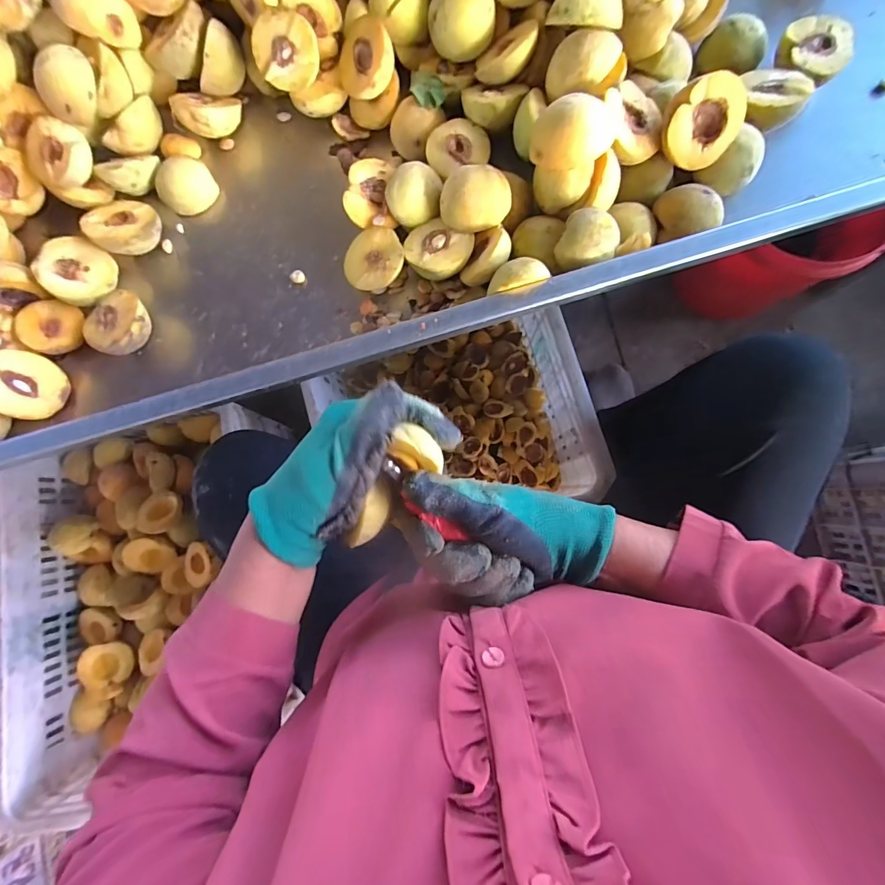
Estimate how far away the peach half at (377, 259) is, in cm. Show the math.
Edges: (374, 226), (374, 294)
Physical span ~ 7.0 cm
Span in pixels = 294 - 226 = 68 px
Focal length ~ 420 px
Distance from the camera = focal length * physical span / span in pixels = 420 * 7.0 / 68 = 43.2 cm
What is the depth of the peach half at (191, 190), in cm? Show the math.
Edges: (154, 187), (219, 187)
Physical span ~ 7.3 cm
Span in pixels = 219 - 154 = 65 px
Distance from the camera = focal length * physical span / span in pixels = 420 * 7.3 / 65 = 47.2 cm
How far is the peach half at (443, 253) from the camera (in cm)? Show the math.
Edges: (407, 235), (465, 264)
Physical span ~ 6.5 cm
Span in pixels = sqrt((465 - 407)**2 + (264 - 235)**2) = 65 px
Distance from the camera = focal length * physical span / span in pixels = 420 * 6.5 / 65 = 42.0 cm
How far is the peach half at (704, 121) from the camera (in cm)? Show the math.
Edges: (704, 74), (704, 169)
Physical span ~ 8.6 cm
Span in pixels = 169 - 74 = 95 px
Distance from the camera = focal length * physical span / span in pixels = 420 * 8.6 / 95 = 38.0 cm
